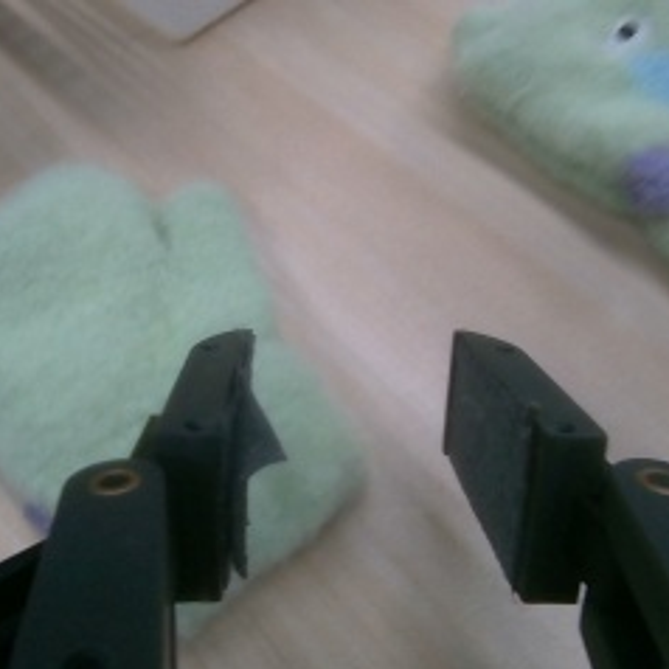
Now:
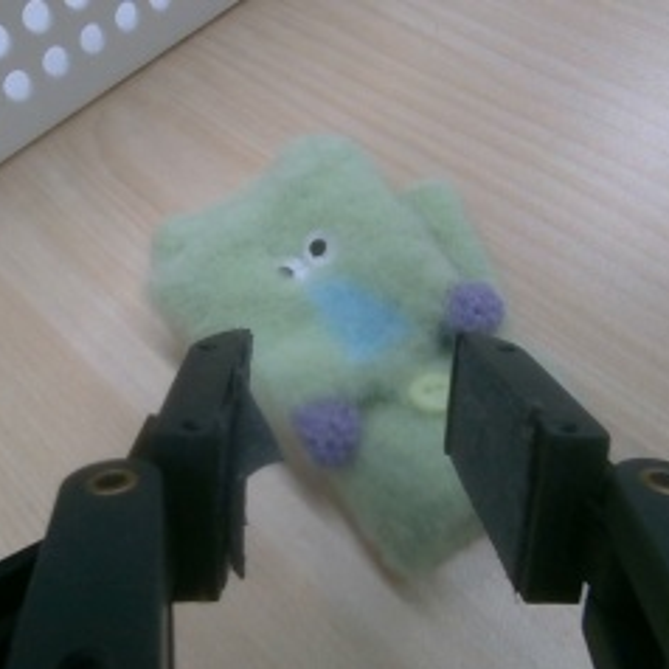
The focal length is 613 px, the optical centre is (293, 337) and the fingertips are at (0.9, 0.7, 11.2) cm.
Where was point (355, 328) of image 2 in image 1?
out of view
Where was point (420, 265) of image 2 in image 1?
out of view
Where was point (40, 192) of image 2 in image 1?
[311, 12]
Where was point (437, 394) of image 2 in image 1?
out of view
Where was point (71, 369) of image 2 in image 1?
[367, 151]
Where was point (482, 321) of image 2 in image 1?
out of view
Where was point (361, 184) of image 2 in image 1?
out of view
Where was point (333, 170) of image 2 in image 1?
out of view
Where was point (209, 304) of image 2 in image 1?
[532, 69]
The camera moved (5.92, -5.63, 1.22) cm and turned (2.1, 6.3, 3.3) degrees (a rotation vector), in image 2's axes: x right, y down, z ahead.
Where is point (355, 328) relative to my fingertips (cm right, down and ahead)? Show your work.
In image 1: out of view, so can't triangulate
Depth by eye ≈ 14.4 cm
Right of the camera = (x − centre x) × depth ÷ focal length = (355 − 293) × 14.4 ÷ 613 = 1.5 cm
Down from the camera = (y − centre y) × depth ÷ focal length = (328 − 337) × 14.4 ÷ 613 = -0.2 cm
From the fingertips = (right, down, depth) − fingertips = (1.5, -0.2, 14.4) − (0.9, 0.7, 11.2) = (0.6, -0.9, 3.2) cm
Would the fingertips close on that exact spot? no
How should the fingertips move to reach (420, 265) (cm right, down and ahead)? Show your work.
In image 1: out of view, so can't triangulate
Depth by eye ≈ 14.7 cm
Right of the camera = (x − centre x) × depth ÷ focal length = (420 − 293) × 14.7 ÷ 613 = 3.0 cm
Down from the camera = (y − centre y) × depth ÷ focal length = (265 − 337) × 14.7 ÷ 613 = -1.7 cm
From the fingertips = (right, down, depth) − fingertips = (3.0, -1.7, 14.7) − (0.9, 0.7, 11.2) = (2.1, -2.4, 3.5) cm
Would the fingertips close on that exact spot? no
